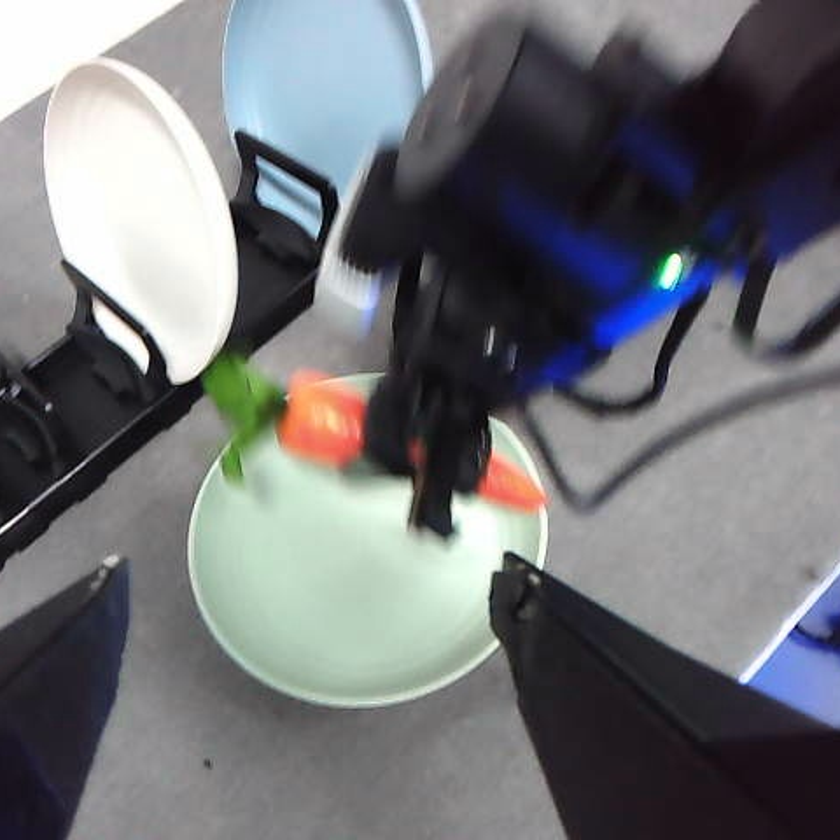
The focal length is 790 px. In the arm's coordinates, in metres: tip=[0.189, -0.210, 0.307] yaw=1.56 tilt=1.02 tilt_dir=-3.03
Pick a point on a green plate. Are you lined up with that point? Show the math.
Green plate: pixel (349, 611)
Spot straight below the gripper: below the image
Gap right in the image ~ -0.039 m
Gap up in the image ~ 0.125 m
Image right, in the arm's axes = (cos(yaw), sin(yaw)) = (cos(1.56), sin(1.56)) = (0.011, 1.000)
Image up, in the arm's axes = (-sin(yaw), cos(yaw)) = (-1.000, 0.011)
Move = gap right * image right + gap up * image up = -0.039 * (0.011, 1.000) + 0.125 * (-1.000, 0.011) = (-0.125, -0.038) m
New position = tip + move = (0.189, -0.210) + (-0.125, -0.038) = (0.064, -0.248) m
Length of the move = sqrt((-0.125)**2 + (-0.038)**2) = 0.131 m
Lined up (within 0.02 m)? 0.131 >= 0.02, so no
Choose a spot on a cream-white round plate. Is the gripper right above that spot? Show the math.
Cream-white round plate: pixel (132, 182)
Spot straight below the gripper: below the image
Gap right in the image ~ -0.153 m
Gap up in the image ~ 0.378 m
Image right, in the arm's axes = (cos(yaw), sin(yaw)) = (cos(1.56), sin(1.56)) = (0.011, 1.000)
Image up, in the arm's axes = (-sin(yaw), cos(yaw)) = (-1.000, 0.011)
Move = gap right * image right + gap up * image up = -0.153 * (0.011, 1.000) + 0.378 * (-1.000, 0.011) = (-0.380, -0.149) m
New position = tip + move = (0.189, -0.210) + (-0.380, -0.149) = (-0.191, -0.359) m
Length of the move = sqrt((-0.380)**2 + (-0.149)**2) = 0.408 m
Lined up (within 0.02 m)? 0.408 >= 0.02, so no
